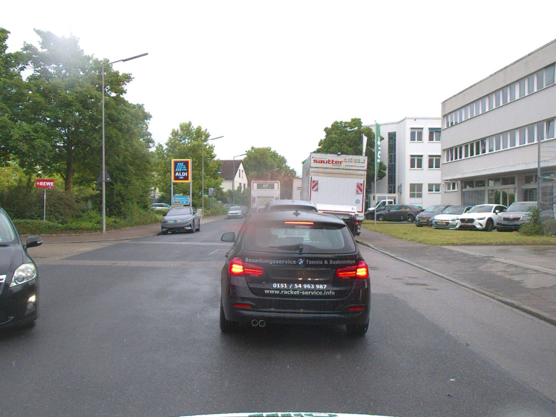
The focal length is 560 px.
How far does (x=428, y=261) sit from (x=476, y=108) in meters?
42.2

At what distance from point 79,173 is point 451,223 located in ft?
76.2

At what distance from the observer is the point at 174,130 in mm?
72443

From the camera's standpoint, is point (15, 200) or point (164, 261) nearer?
point (164, 261)

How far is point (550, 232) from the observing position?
23.2m

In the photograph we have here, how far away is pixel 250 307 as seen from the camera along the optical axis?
19.5 feet

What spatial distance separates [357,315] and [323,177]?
765 inches

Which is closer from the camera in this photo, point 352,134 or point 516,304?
point 516,304

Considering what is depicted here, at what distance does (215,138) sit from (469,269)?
51.2m

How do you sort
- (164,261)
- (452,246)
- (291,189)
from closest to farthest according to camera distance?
(164,261) < (452,246) < (291,189)

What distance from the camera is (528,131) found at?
4621cm

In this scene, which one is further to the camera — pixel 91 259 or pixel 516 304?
pixel 91 259

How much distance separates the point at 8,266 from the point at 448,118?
199 feet

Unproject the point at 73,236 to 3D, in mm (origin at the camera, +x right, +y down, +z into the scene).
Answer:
(-9811, 1264, 26633)

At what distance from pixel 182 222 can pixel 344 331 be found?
26.6 metres

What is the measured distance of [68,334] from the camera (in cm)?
656

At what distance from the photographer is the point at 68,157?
30.6m

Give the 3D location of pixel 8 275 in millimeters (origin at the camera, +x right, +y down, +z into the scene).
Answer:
(-3133, 740, 6449)

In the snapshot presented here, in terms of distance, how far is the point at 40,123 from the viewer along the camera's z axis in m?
26.8

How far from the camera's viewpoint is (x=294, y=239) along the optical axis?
21.6 ft

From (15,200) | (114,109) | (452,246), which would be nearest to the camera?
(452,246)

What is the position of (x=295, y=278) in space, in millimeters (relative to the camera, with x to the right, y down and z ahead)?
(186, 712, 5973)

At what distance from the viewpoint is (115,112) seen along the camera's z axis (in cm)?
3108
